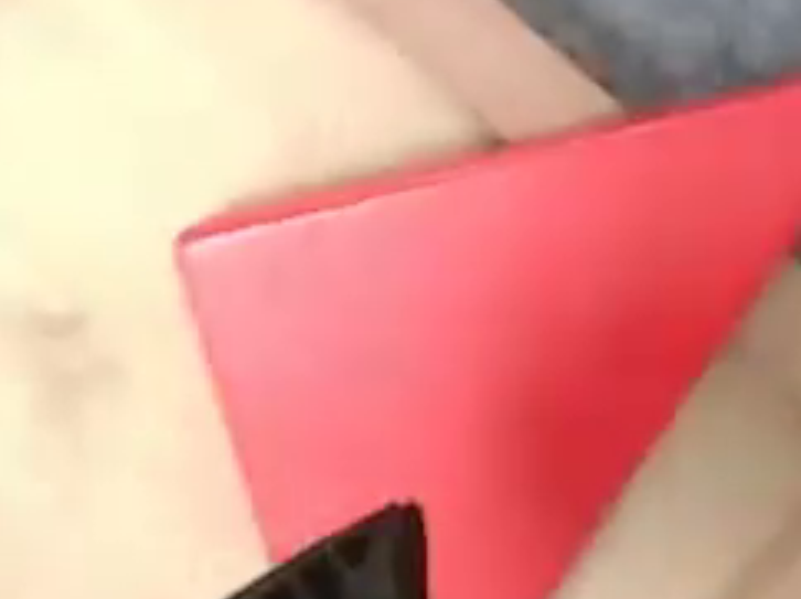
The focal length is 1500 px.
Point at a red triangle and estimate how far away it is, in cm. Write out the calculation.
Location: (468, 339)
Edge pixels: (268, 208), (636, 461)
Span in the image = √((636 − 268)² + (461 − 208)²) = 447 px
Physical span ≈ 4.4 cm
Depth = focal length × physical span ÷ span in the image = 1500 × 4.4 ÷ 447 = 14.8 cm
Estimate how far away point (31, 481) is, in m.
0.160
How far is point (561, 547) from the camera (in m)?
0.153
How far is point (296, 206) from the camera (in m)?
0.147
